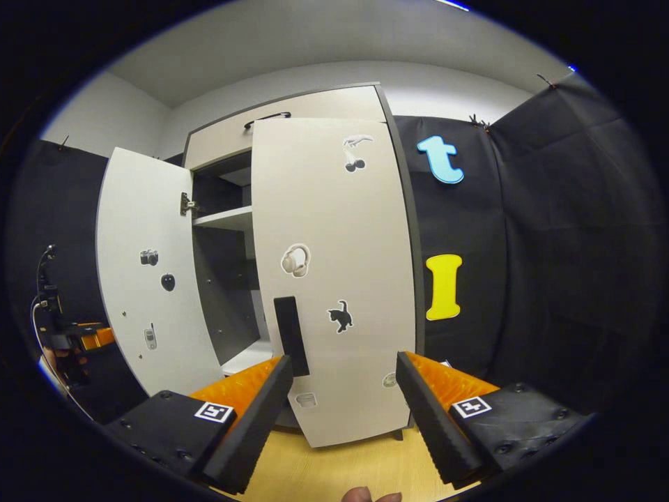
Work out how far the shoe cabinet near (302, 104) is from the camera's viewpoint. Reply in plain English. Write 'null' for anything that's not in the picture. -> Somewhere near 0.41 metres.
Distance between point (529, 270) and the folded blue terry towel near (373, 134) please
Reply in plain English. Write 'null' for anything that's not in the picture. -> null
